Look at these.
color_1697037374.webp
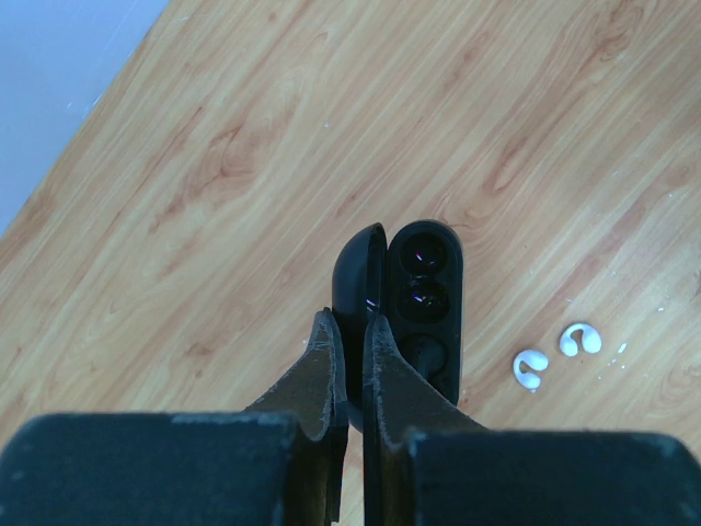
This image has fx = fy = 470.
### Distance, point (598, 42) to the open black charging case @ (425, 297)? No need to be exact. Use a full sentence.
Measured point to point, point (598, 42) and the open black charging case @ (425, 297) are 32 centimetres apart.

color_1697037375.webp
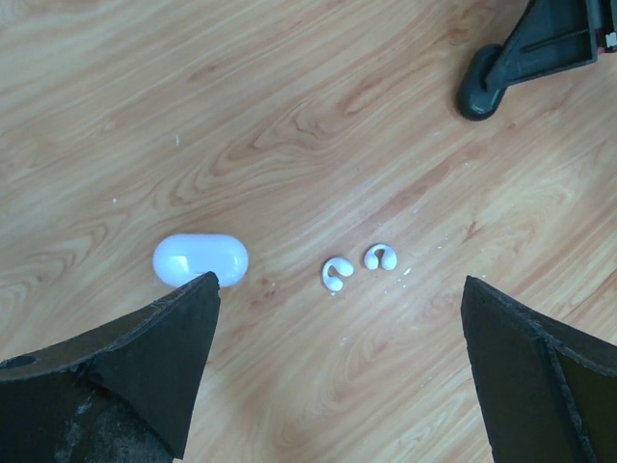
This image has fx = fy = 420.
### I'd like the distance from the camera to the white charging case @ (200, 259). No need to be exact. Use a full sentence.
The white charging case @ (200, 259) lies at roughly 31 centimetres from the camera.

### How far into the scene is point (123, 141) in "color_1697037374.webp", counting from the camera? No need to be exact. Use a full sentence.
The image puts point (123, 141) in "color_1697037374.webp" at a depth of 45 centimetres.

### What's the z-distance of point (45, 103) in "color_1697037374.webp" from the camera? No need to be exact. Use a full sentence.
Relative to the camera, point (45, 103) in "color_1697037374.webp" sits at a depth of 42 centimetres.

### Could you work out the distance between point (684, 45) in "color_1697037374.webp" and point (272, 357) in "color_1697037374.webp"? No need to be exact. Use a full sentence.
The straight-line distance between point (684, 45) in "color_1697037374.webp" and point (272, 357) in "color_1697037374.webp" is 40 centimetres.

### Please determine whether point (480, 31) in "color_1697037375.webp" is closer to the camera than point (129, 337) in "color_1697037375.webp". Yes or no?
no

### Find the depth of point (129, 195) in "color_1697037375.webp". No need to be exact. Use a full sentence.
Relative to the camera, point (129, 195) in "color_1697037375.webp" sits at a depth of 32 centimetres.

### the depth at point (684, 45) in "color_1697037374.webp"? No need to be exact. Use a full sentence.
Point (684, 45) in "color_1697037374.webp" sits 34 centimetres from the camera.

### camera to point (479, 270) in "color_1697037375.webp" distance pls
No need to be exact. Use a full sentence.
The range from the camera to point (479, 270) in "color_1697037375.webp" is 38 centimetres.

